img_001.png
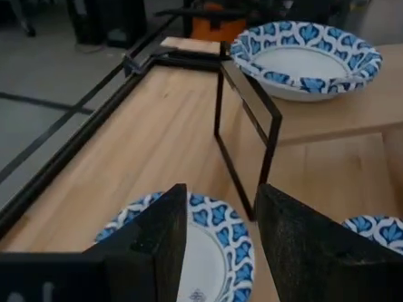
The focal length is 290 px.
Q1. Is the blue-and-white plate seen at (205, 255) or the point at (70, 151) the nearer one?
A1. The blue-and-white plate seen at (205, 255)

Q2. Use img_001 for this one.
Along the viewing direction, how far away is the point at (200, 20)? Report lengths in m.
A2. 2.33m

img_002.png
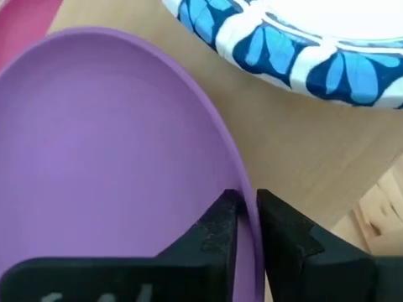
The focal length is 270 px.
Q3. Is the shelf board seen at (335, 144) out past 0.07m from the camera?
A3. Yes

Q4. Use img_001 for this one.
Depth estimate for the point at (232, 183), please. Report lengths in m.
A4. 0.47m

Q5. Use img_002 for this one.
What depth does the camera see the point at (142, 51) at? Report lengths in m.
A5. 0.12m

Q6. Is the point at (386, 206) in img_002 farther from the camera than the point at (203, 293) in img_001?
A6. No

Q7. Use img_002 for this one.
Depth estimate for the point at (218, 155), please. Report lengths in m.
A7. 0.11m

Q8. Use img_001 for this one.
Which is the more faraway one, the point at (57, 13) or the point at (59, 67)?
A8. The point at (57, 13)

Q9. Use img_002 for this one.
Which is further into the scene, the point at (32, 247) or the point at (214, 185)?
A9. The point at (32, 247)

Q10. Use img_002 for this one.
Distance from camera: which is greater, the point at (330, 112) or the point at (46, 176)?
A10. The point at (46, 176)

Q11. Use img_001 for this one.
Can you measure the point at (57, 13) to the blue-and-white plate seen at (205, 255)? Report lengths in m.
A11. 4.25m

